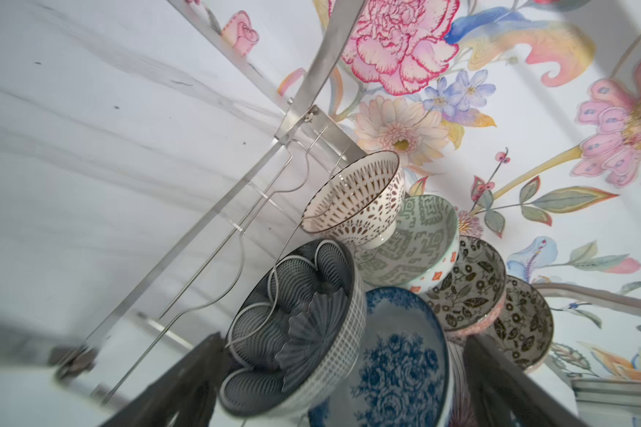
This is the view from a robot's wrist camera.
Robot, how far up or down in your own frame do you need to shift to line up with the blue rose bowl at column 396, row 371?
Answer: down 12.0 centimetres
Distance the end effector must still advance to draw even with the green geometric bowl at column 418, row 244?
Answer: 18.2 centimetres
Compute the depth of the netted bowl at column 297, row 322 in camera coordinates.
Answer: 19.7 centimetres
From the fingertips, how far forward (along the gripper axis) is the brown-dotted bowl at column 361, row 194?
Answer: 20.2 centimetres
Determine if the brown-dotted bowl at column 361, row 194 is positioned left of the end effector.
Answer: no
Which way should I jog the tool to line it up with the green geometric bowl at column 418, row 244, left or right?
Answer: right
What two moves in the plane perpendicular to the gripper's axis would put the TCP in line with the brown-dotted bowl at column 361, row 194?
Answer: right 2.6 centimetres; down 2.9 centimetres
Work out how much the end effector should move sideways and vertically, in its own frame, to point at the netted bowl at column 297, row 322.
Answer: left 3.4 centimetres; down 7.8 centimetres
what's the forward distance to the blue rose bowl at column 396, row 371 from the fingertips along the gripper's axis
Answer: 6.3 centimetres
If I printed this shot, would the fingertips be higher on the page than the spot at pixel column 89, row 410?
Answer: yes
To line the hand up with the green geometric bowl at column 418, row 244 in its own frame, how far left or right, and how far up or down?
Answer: right 9.4 centimetres; down 8.1 centimetres
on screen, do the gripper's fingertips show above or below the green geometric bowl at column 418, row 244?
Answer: below
